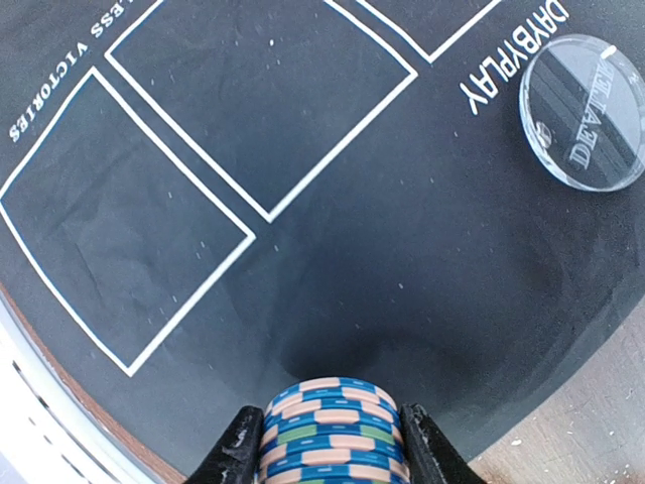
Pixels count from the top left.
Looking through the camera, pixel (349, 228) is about 110 mm away.
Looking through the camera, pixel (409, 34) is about 102 mm away.
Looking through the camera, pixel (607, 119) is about 98 mm away.
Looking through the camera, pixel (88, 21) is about 100 mm away.
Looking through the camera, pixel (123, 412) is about 121 mm away.
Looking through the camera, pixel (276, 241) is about 112 mm away.
